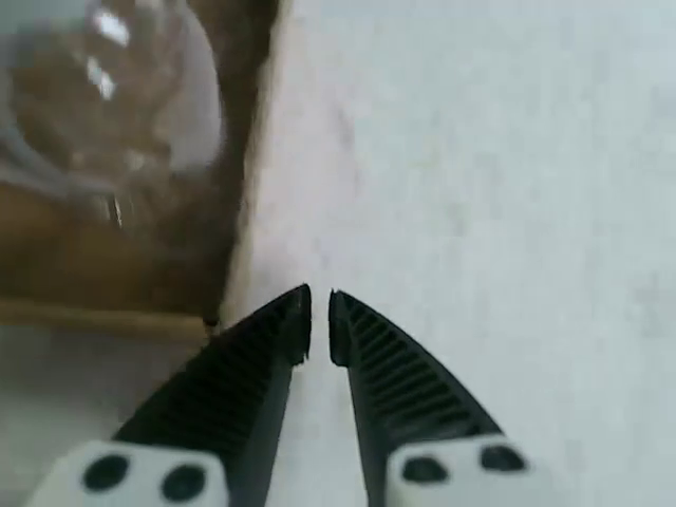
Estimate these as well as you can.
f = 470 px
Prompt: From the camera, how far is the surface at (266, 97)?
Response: Approx. 7.1 in

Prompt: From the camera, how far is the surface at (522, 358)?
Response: Approx. 6.4 in

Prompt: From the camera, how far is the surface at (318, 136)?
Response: Approx. 7.0 in

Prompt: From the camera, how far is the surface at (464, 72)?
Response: Approx. 7.6 in

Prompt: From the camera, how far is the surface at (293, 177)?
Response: Approx. 6.8 in

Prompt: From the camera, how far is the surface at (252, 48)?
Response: Approx. 7.2 in

